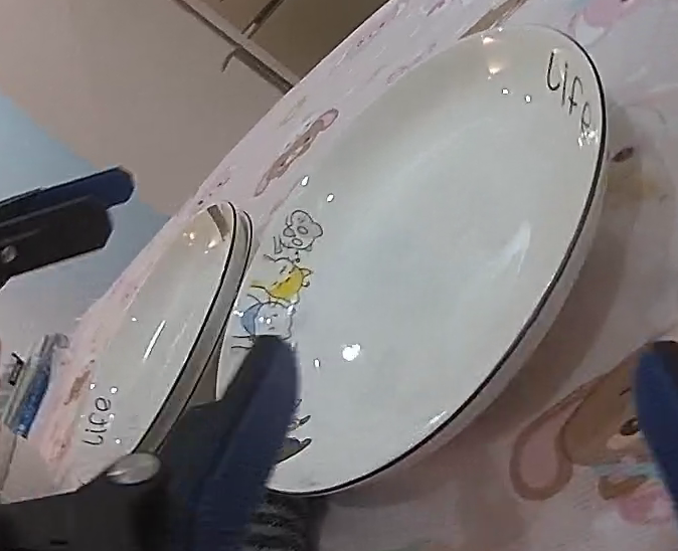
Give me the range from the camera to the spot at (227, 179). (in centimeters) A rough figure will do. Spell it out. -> fifty-nine centimetres
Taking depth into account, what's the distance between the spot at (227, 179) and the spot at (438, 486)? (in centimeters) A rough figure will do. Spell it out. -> forty-six centimetres
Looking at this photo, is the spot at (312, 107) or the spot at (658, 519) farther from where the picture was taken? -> the spot at (312, 107)
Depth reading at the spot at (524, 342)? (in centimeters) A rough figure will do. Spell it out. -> fifteen centimetres
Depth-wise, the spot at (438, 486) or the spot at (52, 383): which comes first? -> the spot at (438, 486)
